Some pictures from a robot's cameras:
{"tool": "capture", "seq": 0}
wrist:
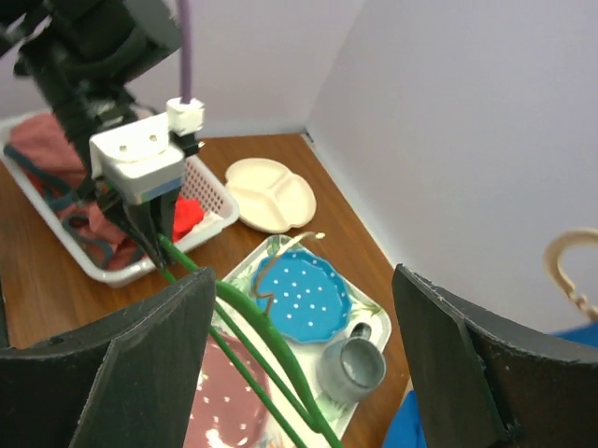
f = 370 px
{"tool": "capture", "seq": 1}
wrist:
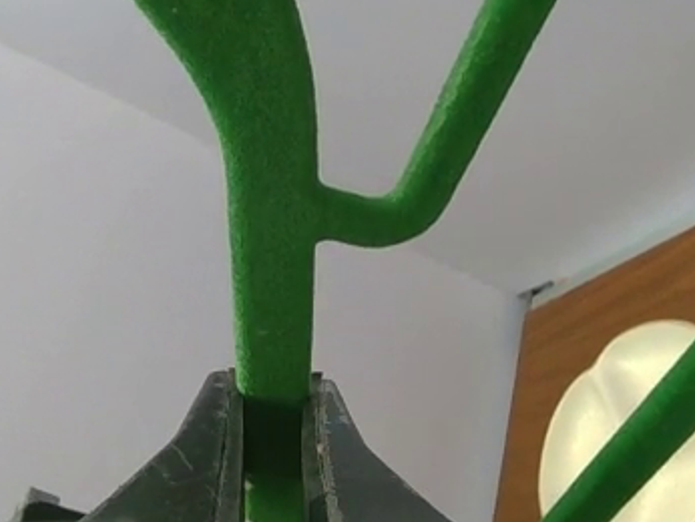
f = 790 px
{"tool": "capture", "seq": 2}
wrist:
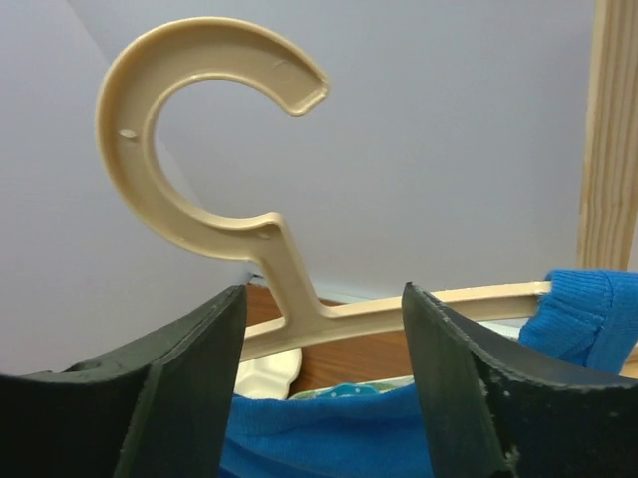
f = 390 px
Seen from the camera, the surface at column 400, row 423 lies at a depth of 18.2 centimeters.
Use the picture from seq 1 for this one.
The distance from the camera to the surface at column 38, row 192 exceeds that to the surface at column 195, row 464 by 68.2 centimeters.
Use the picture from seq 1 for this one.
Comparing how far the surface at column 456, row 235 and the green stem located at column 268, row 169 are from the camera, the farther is the surface at column 456, row 235.
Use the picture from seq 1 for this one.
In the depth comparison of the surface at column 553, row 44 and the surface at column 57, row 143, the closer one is the surface at column 553, row 44.
